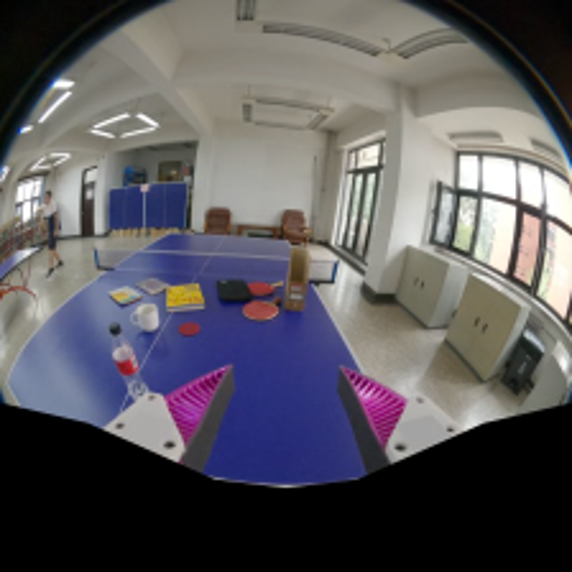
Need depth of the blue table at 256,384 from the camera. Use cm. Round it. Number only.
62
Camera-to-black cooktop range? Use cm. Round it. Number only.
Not in this picture.
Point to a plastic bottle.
126,366
